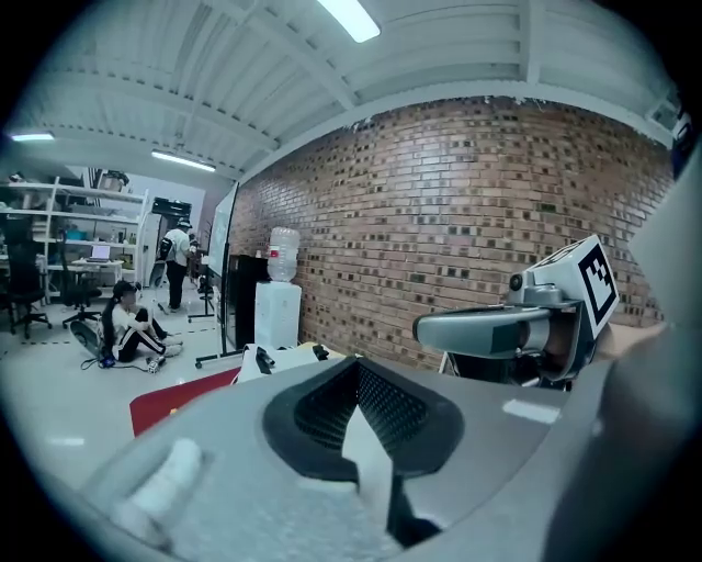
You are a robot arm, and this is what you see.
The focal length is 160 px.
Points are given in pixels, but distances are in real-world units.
The spot at (376, 158) from the spot at (366, 158), distance? Answer: 94 millimeters
Camera distance of the backpack at (275, 357)? Answer: 340 millimeters
Compared with the spot at (479, 201), is the spot at (378, 183) farther from the camera? True or false? Answer: true
Checking: how far is the spot at (376, 158) from my camera right now? Answer: 1129 millimeters
distance from camera to the spot at (366, 158)? Answer: 1177 millimeters
What's the camera depth reading for the spot at (238, 305)? Answer: 1469 millimeters
How far away does the spot at (414, 363) sit from the point where this was shot? Answer: 961 millimeters
From the camera, how far is the spot at (282, 312)? Answer: 1222 millimeters
